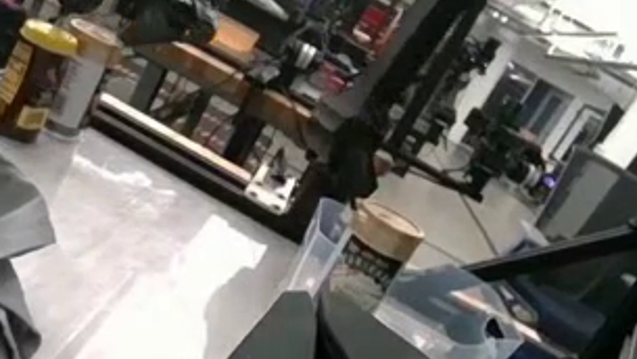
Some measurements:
**For this image, determine the depth of pixel (197, 326).**
The camera is 48.0 centimetres from pixel (197, 326).

**Depth of pixel (195, 155) from the viewer?**
Somewhere near 83.2 centimetres.

**From where this photo was taken, how far away is pixel (612, 53)?**
About 470.3 centimetres from the camera.

**Quick one: depth of pixel (126, 7)?**
It's about 63.4 centimetres away.

**If I'm looking through this camera, how far away is pixel (391, 343)?**
Roughly 8.4 centimetres.

**Depth estimate for pixel (491, 63), please.**
Close to 469.9 centimetres.

